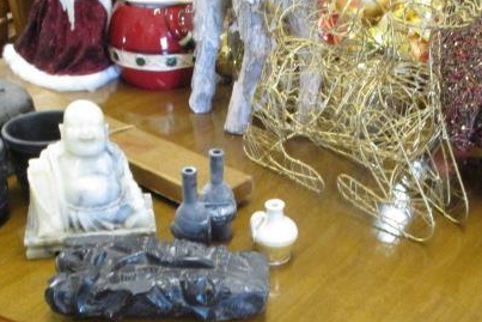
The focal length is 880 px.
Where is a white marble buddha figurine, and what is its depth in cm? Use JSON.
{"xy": [83, 186], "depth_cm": 112.0}
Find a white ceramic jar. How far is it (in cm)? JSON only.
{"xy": [273, 232], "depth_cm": 113.6}
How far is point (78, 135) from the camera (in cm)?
108.7
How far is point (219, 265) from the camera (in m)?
1.076
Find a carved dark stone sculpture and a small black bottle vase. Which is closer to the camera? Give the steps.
Carved dark stone sculpture: at (157, 281), depth ≈ 104.2 cm
Small black bottle vase: at (219, 198), depth ≈ 116.5 cm
Compare the depths: 104.2 < 116.5
Answer: carved dark stone sculpture
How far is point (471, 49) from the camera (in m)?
1.161
